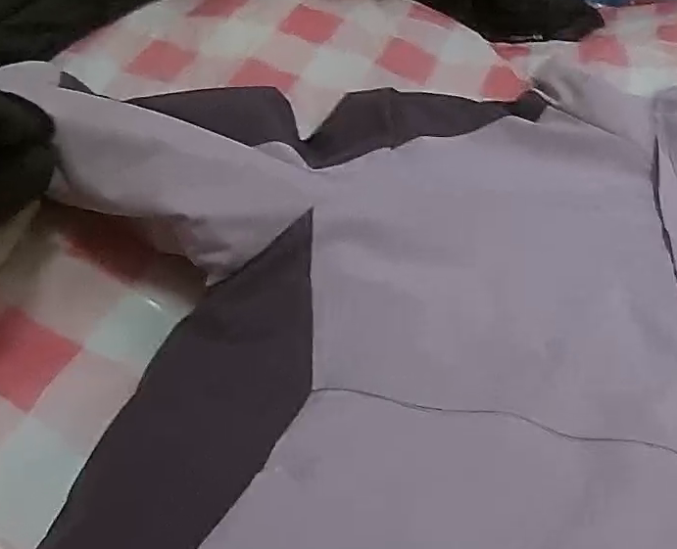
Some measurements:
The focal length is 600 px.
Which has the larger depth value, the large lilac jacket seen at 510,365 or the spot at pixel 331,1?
The spot at pixel 331,1.
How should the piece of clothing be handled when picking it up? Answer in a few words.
Grip the fabric gently, without snagging.
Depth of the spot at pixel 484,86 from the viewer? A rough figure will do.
Roughly 58 centimetres.
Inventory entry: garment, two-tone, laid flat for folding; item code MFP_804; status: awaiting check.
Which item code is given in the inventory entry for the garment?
The item code given is MFP_804.
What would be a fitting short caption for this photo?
Two-tone garment on checked cloth
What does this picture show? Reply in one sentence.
A pale purple garment with dark panels is spread out on a red-and-white checked surface, with black shapes at the edges of the view.
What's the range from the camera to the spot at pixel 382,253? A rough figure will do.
Roughly 34 centimetres.
